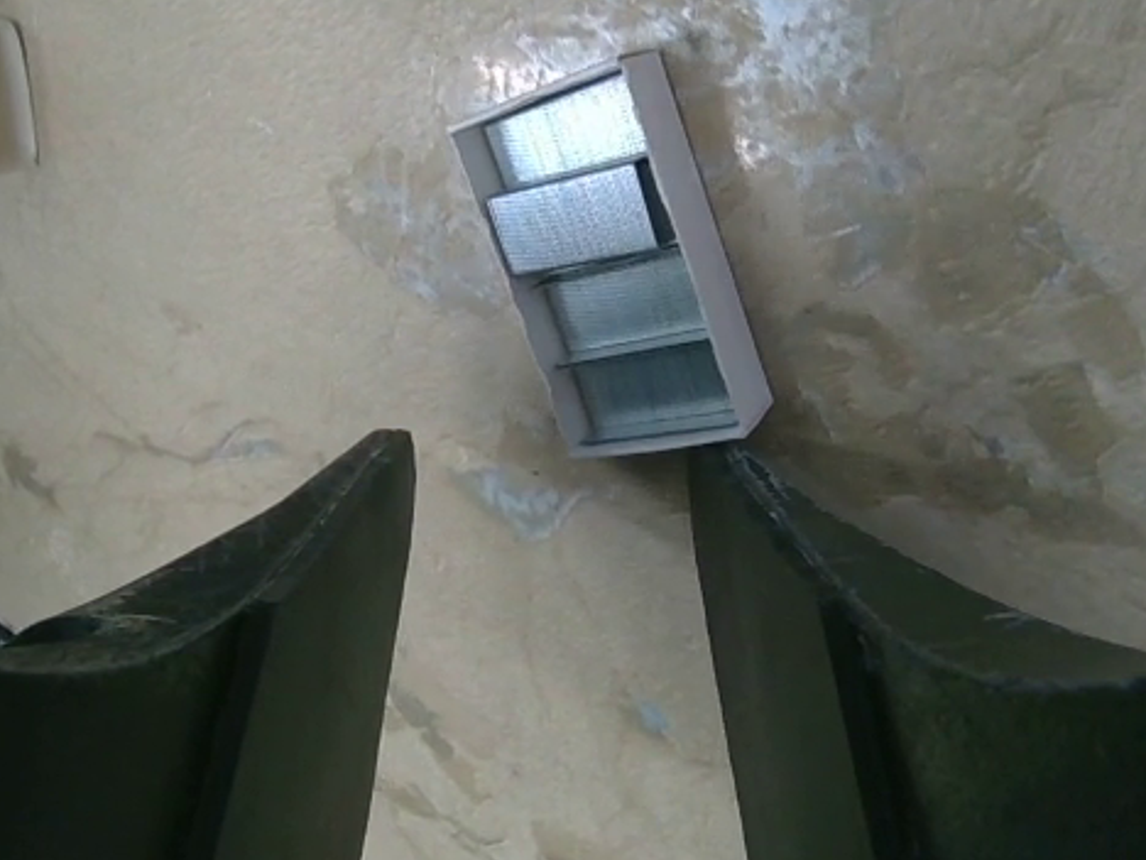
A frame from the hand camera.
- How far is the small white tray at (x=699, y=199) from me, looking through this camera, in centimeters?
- That's 13.4 cm.
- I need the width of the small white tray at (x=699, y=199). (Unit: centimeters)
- Best guess: 3.1 cm.
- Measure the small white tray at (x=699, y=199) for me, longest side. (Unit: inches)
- Around 2.1 in long.
